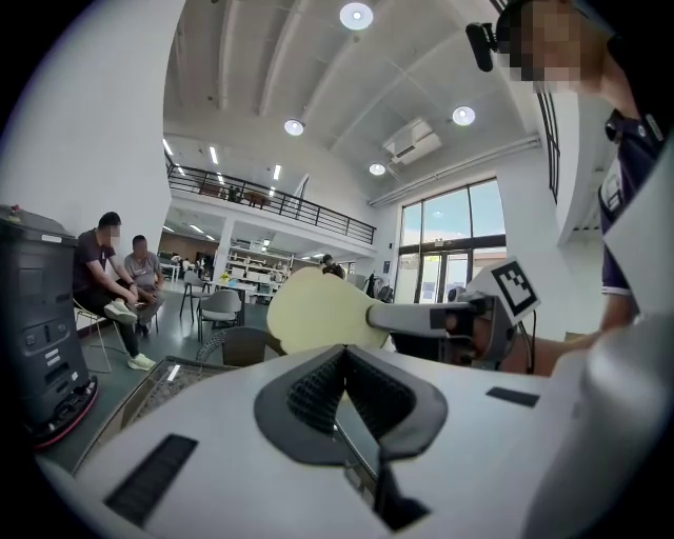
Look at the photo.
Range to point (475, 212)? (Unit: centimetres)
344.7 cm

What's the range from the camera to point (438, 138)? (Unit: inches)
123.0 in

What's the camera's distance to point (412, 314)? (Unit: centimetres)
13.7 cm

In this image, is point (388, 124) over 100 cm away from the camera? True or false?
True

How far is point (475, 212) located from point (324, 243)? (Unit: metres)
4.695 m

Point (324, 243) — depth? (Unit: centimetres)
532.6 cm

